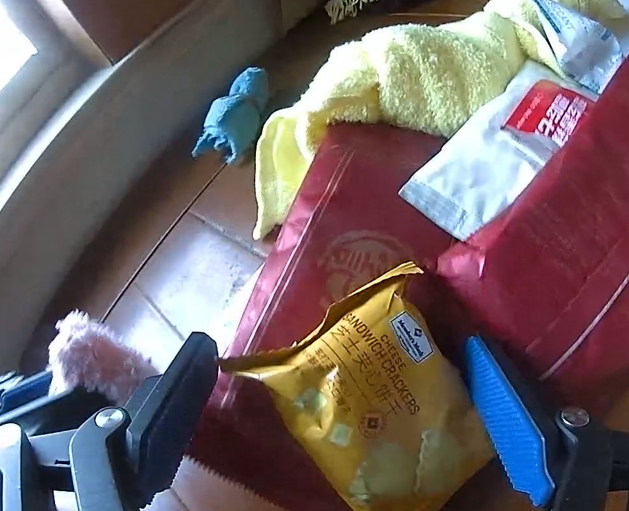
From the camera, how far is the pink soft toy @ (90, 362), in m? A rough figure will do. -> Estimated at 0.10 meters.
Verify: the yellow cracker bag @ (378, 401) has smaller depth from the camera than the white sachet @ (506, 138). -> yep
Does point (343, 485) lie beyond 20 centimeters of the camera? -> nope
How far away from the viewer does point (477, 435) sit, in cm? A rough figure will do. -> Roughly 10 centimeters.
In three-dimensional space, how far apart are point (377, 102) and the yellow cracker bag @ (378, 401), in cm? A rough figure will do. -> I'd say 13 centimeters.
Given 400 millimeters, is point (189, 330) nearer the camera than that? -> yep
